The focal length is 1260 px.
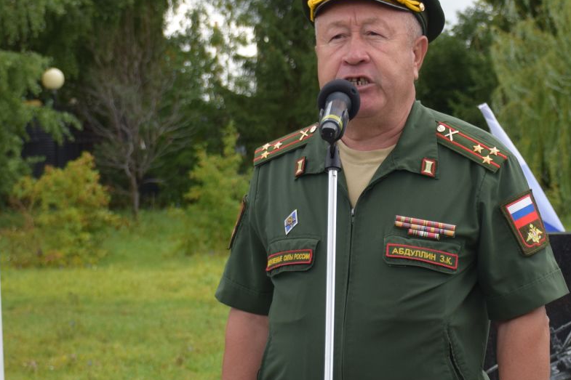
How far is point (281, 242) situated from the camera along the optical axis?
8.85ft

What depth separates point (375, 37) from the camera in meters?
2.58

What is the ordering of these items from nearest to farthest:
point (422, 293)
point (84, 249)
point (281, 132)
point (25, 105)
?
point (422, 293) < point (84, 249) < point (25, 105) < point (281, 132)

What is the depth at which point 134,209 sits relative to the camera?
29.1 metres

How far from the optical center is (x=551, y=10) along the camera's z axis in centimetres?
1789

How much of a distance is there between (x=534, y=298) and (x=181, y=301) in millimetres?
12412

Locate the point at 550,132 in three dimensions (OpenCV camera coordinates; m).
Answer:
(3.68, -0.80, 17.28)

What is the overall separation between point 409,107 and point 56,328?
1076 cm

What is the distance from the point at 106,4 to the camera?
108 feet

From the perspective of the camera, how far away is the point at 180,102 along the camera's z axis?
1305 inches

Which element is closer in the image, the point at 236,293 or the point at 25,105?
the point at 236,293

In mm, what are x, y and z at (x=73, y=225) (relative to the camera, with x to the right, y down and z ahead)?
(-3210, 544, 19568)

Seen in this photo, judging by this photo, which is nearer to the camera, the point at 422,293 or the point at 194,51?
the point at 422,293

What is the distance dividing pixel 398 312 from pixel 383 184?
0.91ft

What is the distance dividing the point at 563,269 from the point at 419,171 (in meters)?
1.88

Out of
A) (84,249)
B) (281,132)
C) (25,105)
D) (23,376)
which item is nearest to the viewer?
(23,376)

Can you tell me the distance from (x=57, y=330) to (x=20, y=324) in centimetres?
85

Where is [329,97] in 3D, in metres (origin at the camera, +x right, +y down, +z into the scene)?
(0.08, -0.17, 2.31)

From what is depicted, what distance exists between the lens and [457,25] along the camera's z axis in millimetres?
37110

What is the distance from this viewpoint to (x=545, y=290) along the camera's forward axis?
2536 millimetres

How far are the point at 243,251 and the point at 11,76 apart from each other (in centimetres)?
2199

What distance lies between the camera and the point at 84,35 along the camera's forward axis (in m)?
32.8

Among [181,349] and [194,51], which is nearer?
[181,349]
